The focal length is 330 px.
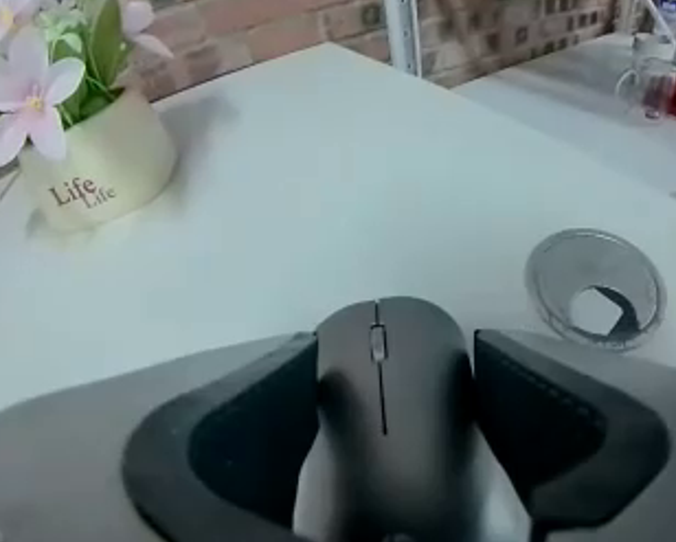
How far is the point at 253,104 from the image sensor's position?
0.328 metres

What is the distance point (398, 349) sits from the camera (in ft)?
0.356

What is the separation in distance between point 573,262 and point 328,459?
0.425ft

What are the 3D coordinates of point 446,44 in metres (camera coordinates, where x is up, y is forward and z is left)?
(0.439, 0.524, -0.208)

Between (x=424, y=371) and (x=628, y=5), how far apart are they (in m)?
1.342

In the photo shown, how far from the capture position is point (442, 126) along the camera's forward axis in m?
0.226

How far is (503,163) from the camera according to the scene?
0.608ft

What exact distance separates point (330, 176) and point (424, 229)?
81 millimetres

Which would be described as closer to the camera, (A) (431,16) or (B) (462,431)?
(B) (462,431)

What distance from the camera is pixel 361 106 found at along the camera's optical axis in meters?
0.272

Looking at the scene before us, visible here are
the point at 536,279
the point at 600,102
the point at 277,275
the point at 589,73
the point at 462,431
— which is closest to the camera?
the point at 462,431

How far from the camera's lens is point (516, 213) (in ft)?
0.524

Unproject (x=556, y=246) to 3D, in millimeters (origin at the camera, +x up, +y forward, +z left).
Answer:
(7, 141, -105)

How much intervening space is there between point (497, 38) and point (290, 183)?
0.674m

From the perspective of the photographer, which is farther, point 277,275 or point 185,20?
point 185,20

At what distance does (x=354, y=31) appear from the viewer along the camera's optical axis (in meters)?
0.451

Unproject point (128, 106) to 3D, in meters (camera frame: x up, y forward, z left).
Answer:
(0.111, 0.212, 0.162)

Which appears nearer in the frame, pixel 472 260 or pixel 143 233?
pixel 472 260

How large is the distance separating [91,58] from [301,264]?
20.9 centimetres

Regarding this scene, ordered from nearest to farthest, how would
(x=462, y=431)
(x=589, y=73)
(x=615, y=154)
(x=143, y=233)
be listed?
(x=462, y=431) → (x=143, y=233) → (x=615, y=154) → (x=589, y=73)

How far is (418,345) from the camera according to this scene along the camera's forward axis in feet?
0.354

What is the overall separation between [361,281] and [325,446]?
77 millimetres

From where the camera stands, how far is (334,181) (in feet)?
0.699
